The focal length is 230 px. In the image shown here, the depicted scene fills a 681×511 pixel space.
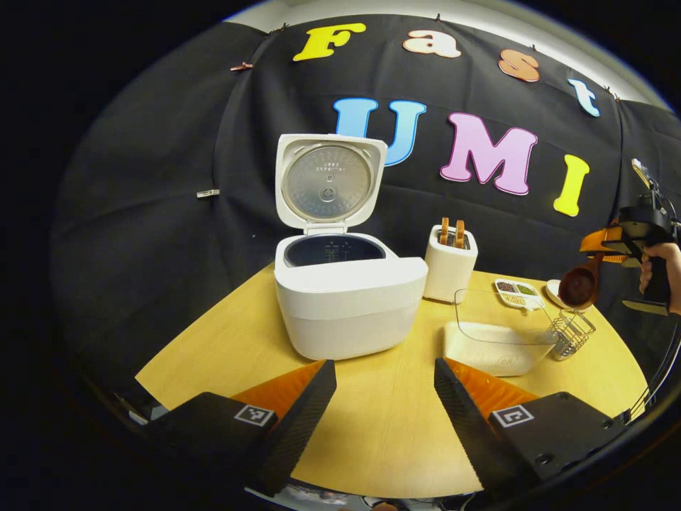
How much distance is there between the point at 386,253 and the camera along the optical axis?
460 mm

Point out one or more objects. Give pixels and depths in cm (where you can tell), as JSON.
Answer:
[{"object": "white toaster", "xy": [451, 263], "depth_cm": 47.1}, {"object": "wire chopstick holder", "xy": [569, 334]}, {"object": "white rice cooker", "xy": [346, 294], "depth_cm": 27.1}, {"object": "spoon", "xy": [578, 285]}, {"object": "clear rice box", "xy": [499, 338]}]

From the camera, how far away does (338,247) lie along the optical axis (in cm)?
54.6

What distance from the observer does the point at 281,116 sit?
2.316ft

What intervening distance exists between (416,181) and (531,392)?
0.76 m

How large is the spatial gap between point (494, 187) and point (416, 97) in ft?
1.53

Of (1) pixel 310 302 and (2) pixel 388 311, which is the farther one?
(2) pixel 388 311

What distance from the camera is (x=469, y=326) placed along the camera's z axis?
392 mm

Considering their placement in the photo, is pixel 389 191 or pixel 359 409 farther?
pixel 389 191

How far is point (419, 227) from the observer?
0.76m

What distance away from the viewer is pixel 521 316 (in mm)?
436

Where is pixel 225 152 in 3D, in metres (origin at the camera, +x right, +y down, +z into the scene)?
(-0.495, -0.470, 0.763)

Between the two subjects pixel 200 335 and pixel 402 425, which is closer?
pixel 402 425

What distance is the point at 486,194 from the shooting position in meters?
0.65

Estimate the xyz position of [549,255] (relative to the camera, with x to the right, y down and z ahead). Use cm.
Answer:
(82.1, -0.7, 61.8)

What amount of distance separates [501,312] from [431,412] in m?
0.38

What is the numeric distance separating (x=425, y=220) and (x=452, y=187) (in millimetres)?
167

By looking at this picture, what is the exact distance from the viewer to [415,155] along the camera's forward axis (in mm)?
673
